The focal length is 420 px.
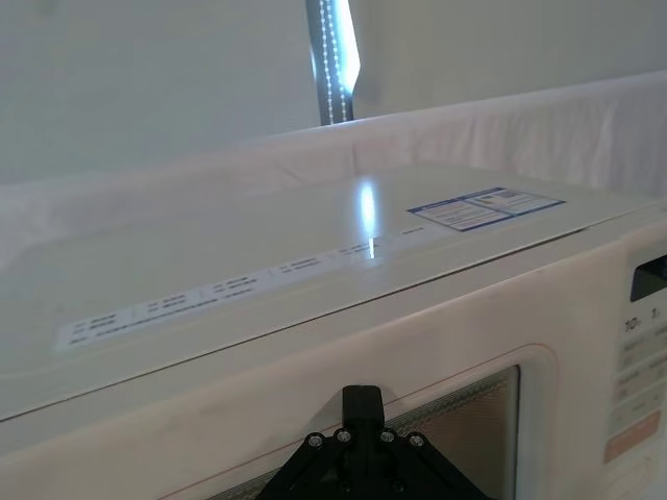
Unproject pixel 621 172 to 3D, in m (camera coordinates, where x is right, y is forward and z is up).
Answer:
(0.531, 0.765, 0.146)

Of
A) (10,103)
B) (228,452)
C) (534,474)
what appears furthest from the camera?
(10,103)

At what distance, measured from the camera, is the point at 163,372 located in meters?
0.166

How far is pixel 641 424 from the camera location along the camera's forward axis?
0.948 feet

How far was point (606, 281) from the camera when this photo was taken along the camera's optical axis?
0.738ft

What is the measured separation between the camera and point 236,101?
0.678 m

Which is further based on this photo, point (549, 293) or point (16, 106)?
point (16, 106)

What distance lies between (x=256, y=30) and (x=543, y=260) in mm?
627

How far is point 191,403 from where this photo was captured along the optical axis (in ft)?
0.513

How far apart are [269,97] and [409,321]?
613mm

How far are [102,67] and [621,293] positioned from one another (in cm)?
68.0

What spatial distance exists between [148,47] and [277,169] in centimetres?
32.0

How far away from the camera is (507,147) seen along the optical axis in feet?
2.063

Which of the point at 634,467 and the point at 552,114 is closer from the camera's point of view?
the point at 634,467

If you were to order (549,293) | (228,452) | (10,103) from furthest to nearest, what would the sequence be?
(10,103) > (549,293) > (228,452)

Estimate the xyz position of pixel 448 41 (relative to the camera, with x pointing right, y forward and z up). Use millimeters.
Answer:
(221, 814, 415)

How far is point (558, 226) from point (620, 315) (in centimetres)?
6.2

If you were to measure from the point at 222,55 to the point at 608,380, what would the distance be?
0.658 meters

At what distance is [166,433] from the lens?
0.510ft

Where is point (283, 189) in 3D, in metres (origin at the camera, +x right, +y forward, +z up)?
(-0.062, 0.485, 0.072)

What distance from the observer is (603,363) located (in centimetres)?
24.6

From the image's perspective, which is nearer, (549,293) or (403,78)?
(549,293)

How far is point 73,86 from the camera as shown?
583mm
